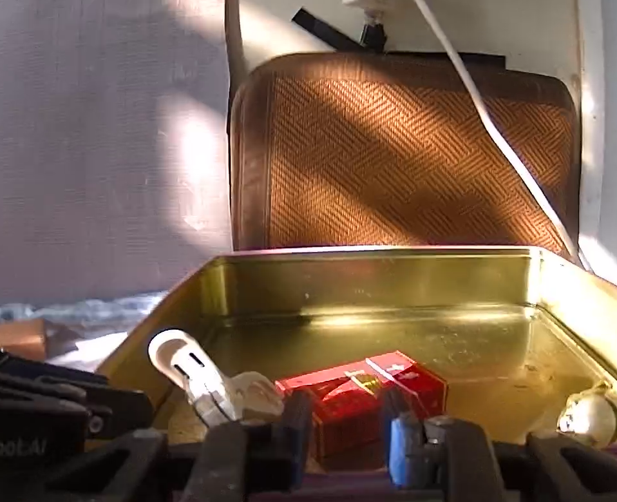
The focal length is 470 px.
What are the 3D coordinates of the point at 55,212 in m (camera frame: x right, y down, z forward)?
(-0.256, -0.043, 0.438)

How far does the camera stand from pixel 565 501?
0.189 ft

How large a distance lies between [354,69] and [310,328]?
23.7 centimetres

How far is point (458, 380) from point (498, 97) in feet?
0.919

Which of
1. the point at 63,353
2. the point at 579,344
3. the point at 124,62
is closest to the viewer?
the point at 579,344

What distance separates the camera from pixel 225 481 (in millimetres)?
70

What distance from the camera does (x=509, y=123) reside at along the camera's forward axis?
433mm

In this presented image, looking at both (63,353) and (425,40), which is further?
(425,40)

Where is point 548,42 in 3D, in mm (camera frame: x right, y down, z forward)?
(260, -238, 450)

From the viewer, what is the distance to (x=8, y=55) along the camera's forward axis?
0.395 meters

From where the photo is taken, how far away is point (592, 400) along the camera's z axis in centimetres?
20.4

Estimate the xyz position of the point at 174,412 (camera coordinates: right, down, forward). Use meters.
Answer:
(-0.083, 0.097, 0.275)

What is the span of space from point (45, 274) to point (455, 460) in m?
0.480

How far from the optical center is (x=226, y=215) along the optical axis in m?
0.451

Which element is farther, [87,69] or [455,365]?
[87,69]

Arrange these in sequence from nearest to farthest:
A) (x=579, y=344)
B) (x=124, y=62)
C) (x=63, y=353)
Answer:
(x=579, y=344)
(x=63, y=353)
(x=124, y=62)

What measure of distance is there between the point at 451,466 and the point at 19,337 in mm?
405

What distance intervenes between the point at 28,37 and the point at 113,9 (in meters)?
0.095

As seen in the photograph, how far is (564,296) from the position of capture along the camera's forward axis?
36.5 centimetres

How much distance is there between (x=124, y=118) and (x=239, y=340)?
0.236 meters

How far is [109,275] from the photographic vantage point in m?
0.456

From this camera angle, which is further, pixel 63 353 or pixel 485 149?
pixel 485 149

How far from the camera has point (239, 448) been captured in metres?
0.083
